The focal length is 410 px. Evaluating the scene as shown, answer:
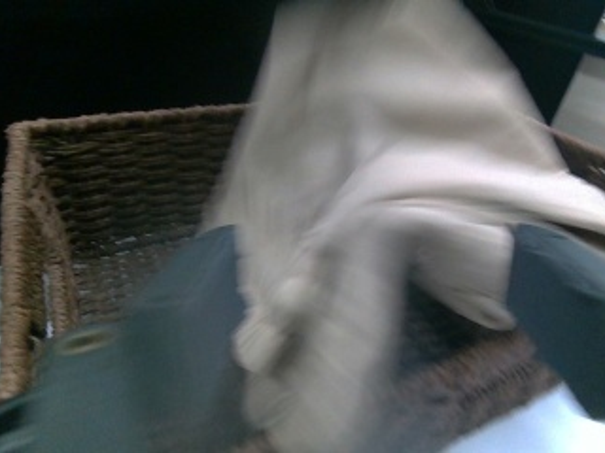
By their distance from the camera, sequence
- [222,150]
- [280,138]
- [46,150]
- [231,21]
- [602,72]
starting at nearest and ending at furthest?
[280,138], [46,150], [222,150], [231,21], [602,72]

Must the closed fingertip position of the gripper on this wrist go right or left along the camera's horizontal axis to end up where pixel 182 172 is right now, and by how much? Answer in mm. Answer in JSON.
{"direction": "left", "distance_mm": 115}

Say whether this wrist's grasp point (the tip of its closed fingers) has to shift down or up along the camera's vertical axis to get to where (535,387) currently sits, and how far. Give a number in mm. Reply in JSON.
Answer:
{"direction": "down", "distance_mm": 92}

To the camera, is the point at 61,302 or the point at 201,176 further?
the point at 201,176

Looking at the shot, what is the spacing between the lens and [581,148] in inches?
12.00

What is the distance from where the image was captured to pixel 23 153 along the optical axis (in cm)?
25.5

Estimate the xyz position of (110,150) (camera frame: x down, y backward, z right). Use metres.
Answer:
(-0.055, -0.307, -0.138)

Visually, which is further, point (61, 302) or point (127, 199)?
point (127, 199)

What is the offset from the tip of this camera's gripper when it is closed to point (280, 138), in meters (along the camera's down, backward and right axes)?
(-0.054, -0.115, -0.029)

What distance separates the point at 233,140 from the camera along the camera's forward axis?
0.343 metres

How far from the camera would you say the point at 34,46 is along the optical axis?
0.822 metres

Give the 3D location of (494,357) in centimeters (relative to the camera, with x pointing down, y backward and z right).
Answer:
(5.4, -16.3, 7.9)

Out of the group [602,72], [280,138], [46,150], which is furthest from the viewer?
[602,72]

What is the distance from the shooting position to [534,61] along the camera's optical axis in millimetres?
1061

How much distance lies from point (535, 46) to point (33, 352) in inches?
49.57

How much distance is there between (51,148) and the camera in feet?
0.957

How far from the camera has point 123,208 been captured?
33.9 cm

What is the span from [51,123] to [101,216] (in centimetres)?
7.9

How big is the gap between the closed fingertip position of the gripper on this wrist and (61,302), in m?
0.189

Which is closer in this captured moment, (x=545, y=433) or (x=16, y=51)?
(x=545, y=433)

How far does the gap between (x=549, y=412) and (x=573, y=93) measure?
1401mm

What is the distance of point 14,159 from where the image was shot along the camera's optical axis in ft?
0.803

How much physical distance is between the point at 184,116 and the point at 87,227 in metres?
0.117

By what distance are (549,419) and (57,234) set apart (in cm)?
34.1

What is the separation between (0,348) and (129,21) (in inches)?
32.15

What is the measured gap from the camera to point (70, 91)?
872 mm

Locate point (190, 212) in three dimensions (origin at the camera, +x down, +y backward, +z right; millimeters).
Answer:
(-12, -366, -97)
